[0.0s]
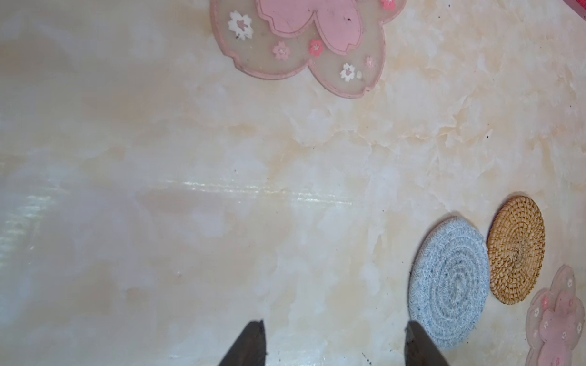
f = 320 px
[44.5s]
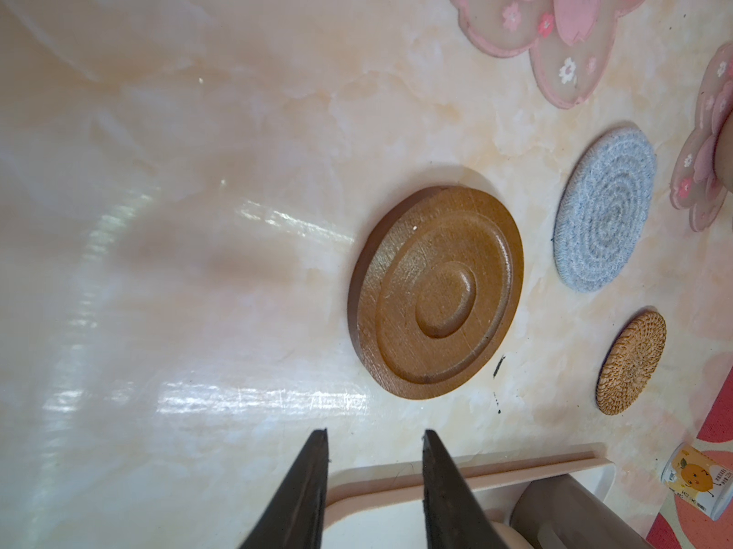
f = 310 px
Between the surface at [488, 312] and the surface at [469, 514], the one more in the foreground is the surface at [469, 514].
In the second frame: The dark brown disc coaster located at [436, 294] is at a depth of 16.1 cm.
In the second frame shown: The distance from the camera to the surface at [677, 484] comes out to 47.1 cm.
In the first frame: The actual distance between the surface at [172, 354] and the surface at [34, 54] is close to 14.9 cm.
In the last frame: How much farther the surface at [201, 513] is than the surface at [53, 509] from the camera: 2.7 cm.
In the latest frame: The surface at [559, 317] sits 23.1 cm from the camera.
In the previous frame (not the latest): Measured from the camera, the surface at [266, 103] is 19.1 cm away.
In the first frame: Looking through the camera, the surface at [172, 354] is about 18.6 cm away.
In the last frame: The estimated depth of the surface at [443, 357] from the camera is 17.4 cm.
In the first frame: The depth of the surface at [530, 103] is 31.2 cm.
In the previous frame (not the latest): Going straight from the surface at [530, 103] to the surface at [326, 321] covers 30.1 cm.
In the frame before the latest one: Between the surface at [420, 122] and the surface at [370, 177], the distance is 6.4 cm.
